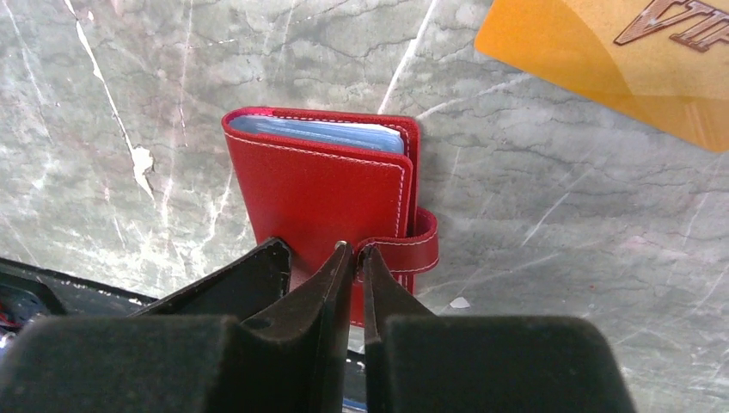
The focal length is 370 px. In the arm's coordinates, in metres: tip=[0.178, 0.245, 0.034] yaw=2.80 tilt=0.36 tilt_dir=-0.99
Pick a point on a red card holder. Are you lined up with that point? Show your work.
Red card holder: at (330, 193)
Where the gripper would land: (363, 237)
Error right in the image: about -0.013 m
Error up in the image: about 0.020 m
Image right, in the arm's axes = (cos(yaw), sin(yaw)) = (cos(2.80), sin(2.80)) = (-0.942, 0.335)
Image up, in the arm's axes = (-sin(yaw), cos(yaw)) = (-0.335, -0.942)
Move = error right * image right + error up * image up = -0.013 * (-0.942, 0.335) + 0.020 * (-0.335, -0.942) = (0.006, -0.023) m
Target = tip + move = (0.178, 0.245) + (0.006, -0.023) = (0.184, 0.222) m
Distance to move = sqrt(0.006^2 + (-0.023)^2) = 0.024 m
Lined up (within 0.02 m)? 0.024 >= 0.02, so no
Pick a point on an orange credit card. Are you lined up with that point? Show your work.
Orange credit card: at (631, 52)
Where the gripper would land: (363, 237)
Error right in the image: about 0.076 m
Error up in the image: about 0.076 m
Image right, in the arm's axes = (cos(yaw), sin(yaw)) = (cos(2.80), sin(2.80)) = (-0.942, 0.335)
Image up, in the arm's axes = (-sin(yaw), cos(yaw)) = (-0.335, -0.942)
Move = error right * image right + error up * image up = 0.076 * (-0.942, 0.335) + 0.076 * (-0.335, -0.942) = (-0.097, -0.046) m
Target = tip + move = (0.178, 0.245) + (-0.097, -0.046) = (0.081, 0.199) m
Distance to move = sqrt((-0.097)^2 + (-0.046)^2) = 0.107 m
Lined up (within 0.02 m)? 0.107 >= 0.02, so no
